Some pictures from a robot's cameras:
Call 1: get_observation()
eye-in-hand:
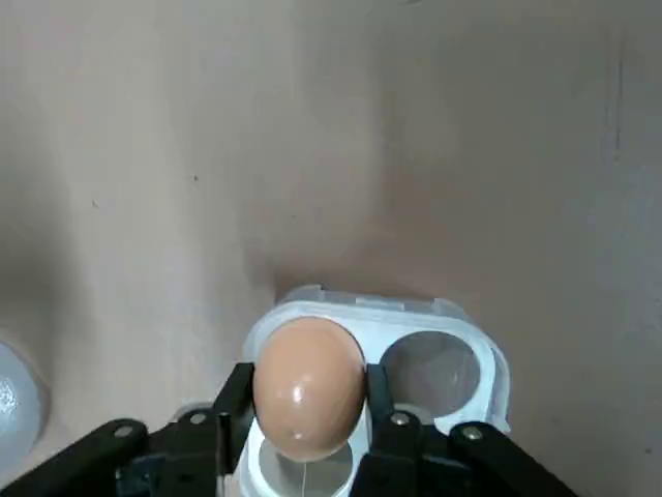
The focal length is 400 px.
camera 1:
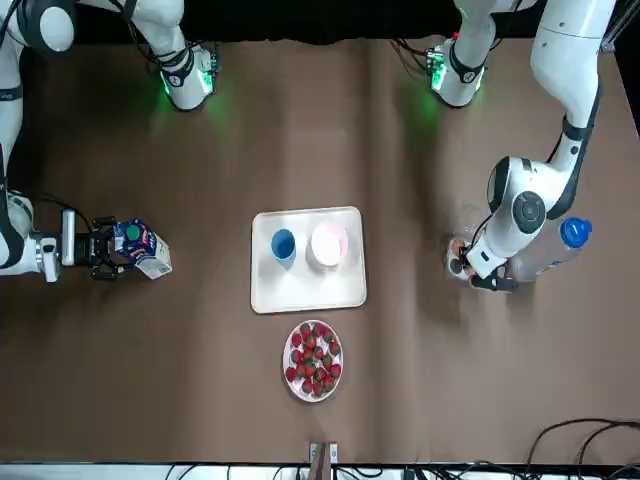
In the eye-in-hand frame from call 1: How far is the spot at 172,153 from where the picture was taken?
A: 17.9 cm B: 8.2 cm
A

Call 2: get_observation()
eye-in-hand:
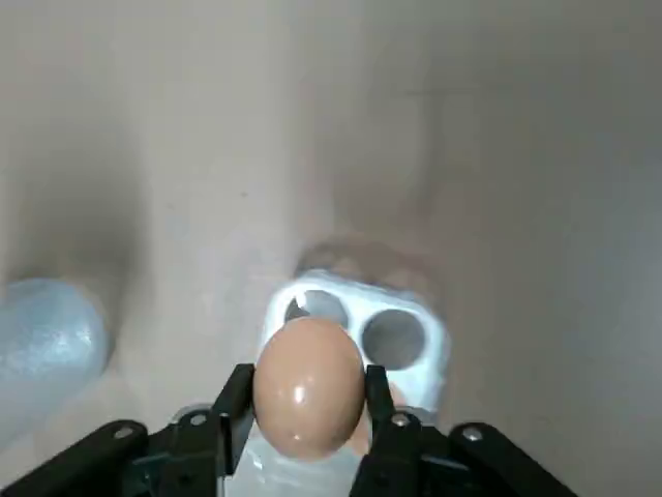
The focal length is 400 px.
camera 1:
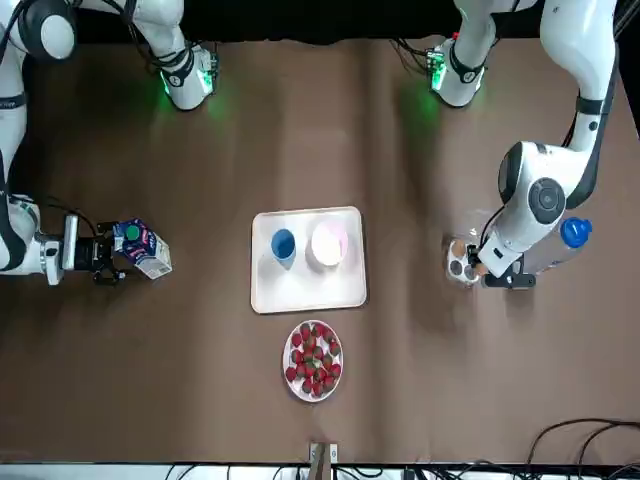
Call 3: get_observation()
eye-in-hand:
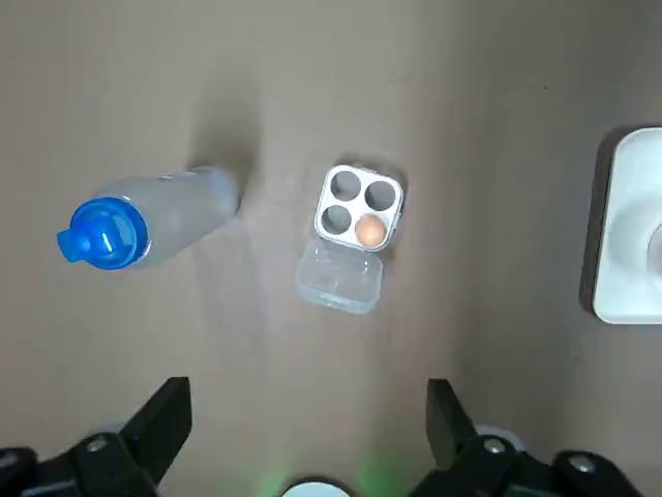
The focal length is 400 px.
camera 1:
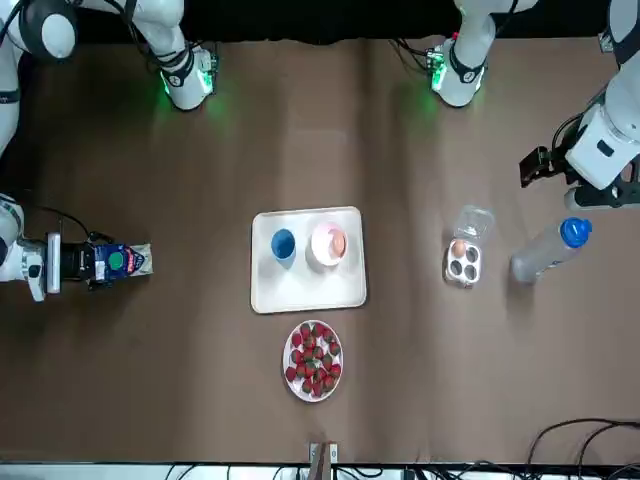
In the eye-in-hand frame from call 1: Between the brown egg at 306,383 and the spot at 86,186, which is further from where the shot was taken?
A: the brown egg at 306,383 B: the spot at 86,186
B

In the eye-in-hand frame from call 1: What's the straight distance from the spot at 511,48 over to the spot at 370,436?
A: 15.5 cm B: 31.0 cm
A

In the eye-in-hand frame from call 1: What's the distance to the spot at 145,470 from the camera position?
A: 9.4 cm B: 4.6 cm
A

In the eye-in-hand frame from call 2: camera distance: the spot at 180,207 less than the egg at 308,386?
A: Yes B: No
B

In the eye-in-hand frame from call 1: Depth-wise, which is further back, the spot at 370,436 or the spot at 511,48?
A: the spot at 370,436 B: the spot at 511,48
B

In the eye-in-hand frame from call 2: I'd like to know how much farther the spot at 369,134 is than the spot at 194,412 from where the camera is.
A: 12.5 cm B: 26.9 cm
A

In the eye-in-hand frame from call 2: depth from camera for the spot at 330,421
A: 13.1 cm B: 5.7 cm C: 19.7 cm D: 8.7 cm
A

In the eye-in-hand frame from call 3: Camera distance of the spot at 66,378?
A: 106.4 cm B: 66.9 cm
B

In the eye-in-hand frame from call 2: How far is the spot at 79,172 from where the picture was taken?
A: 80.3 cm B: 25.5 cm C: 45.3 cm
B

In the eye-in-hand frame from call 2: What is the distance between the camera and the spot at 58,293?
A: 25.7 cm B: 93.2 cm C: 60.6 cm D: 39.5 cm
A

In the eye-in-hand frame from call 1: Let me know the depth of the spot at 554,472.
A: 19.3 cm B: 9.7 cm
A

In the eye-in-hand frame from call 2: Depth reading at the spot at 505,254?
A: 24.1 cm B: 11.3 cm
A

